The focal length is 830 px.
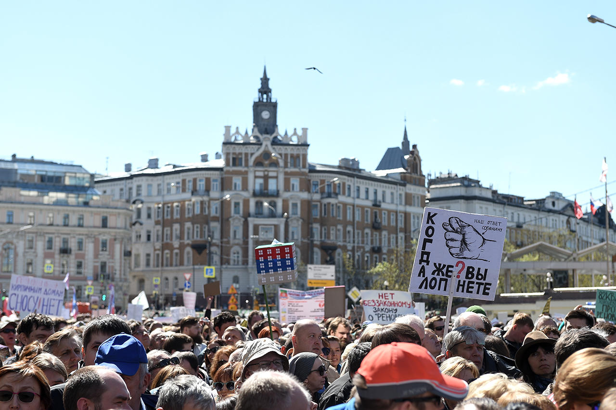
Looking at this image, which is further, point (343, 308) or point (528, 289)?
point (528, 289)

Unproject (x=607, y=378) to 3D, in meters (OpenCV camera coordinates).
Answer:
(1.45, 0.84, 4.01)

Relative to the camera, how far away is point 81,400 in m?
4.71

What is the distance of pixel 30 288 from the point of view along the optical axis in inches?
730

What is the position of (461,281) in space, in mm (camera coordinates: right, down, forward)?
(1825, 905, 9836)

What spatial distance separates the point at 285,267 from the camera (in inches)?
558

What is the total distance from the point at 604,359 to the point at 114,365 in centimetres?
311

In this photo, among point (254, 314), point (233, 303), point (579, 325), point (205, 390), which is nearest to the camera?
point (205, 390)

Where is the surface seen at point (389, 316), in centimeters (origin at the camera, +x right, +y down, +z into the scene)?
(162, 223, 1656)

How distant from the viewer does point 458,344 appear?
24.1ft

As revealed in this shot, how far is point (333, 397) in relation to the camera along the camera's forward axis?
5.72 meters

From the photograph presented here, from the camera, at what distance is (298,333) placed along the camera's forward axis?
762cm

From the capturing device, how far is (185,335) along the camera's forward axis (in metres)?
9.88

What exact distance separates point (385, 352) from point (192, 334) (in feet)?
28.2

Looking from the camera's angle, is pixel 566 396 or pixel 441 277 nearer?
pixel 566 396

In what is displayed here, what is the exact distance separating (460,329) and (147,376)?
3.06 m

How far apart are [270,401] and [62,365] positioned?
3013mm

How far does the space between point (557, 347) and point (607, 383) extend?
2257mm

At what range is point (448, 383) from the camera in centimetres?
348

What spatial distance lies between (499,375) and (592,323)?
211 inches

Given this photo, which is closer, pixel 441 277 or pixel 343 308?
pixel 441 277

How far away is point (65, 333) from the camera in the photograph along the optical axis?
7.64 meters

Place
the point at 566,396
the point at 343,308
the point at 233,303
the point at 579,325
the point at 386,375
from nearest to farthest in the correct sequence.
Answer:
the point at 386,375 → the point at 566,396 → the point at 579,325 → the point at 343,308 → the point at 233,303
